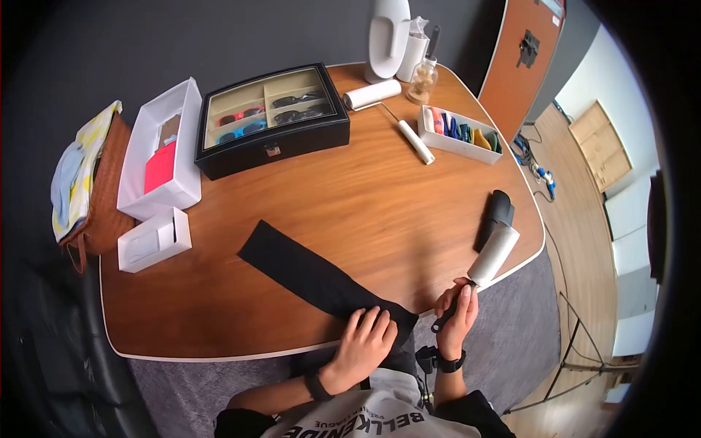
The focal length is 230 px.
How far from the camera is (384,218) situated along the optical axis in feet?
1.435

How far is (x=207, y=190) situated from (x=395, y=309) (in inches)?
18.93

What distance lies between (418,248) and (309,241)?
21.6 cm

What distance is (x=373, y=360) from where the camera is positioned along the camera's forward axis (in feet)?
0.970

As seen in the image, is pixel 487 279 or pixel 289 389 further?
pixel 289 389

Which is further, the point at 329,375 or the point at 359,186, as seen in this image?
the point at 359,186

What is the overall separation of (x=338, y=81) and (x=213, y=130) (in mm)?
392

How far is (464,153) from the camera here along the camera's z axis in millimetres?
445

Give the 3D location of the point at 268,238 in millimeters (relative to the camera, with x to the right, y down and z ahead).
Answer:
(-109, 23, 432)

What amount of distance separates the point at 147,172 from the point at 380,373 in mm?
822

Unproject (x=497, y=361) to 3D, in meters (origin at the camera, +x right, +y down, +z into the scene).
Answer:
(0.997, 0.771, 0.817)

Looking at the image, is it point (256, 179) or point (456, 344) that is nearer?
point (456, 344)

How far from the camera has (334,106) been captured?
42.3 centimetres

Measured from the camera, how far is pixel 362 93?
1.646ft

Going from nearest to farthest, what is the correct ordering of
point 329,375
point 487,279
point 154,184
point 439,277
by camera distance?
point 487,279 → point 329,375 → point 439,277 → point 154,184

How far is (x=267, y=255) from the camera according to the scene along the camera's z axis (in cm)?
42.0

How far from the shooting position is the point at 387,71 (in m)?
0.471

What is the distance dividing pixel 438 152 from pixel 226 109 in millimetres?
580

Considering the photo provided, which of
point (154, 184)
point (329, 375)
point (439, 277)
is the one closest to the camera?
point (329, 375)

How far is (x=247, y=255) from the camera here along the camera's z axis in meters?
0.422

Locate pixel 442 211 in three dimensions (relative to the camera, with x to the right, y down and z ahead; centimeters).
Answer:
(25.6, -3.4, 43.8)

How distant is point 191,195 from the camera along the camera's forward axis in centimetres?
43.1

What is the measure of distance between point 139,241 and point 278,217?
369 millimetres
